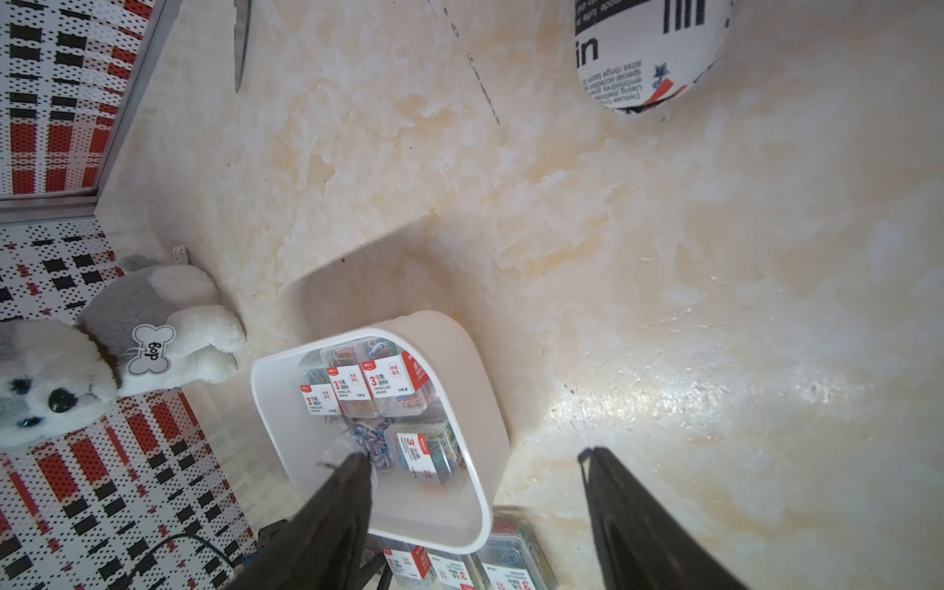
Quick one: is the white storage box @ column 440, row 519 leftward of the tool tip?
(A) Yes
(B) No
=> A
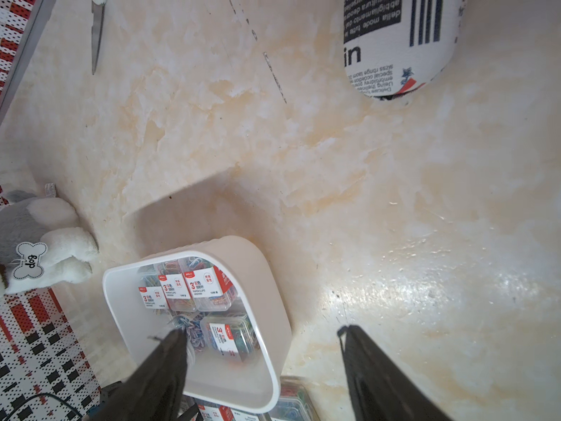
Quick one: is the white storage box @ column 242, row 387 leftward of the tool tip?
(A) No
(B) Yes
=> B
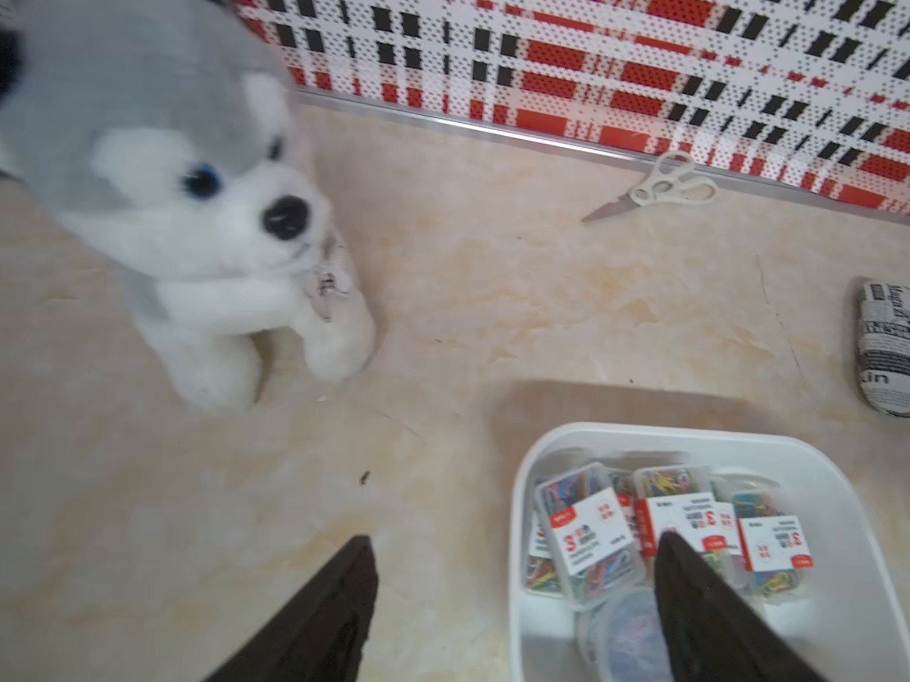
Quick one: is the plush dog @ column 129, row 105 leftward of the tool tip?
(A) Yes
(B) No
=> A
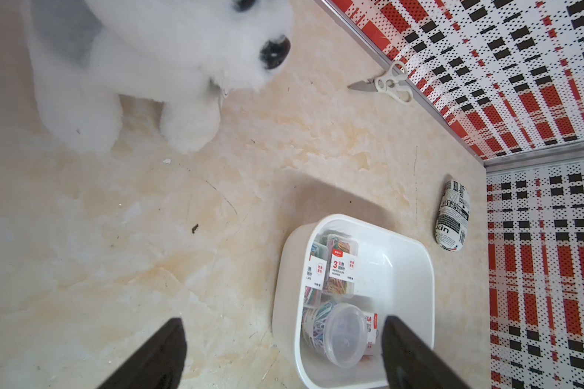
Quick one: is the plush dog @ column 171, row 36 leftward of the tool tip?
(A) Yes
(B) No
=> A
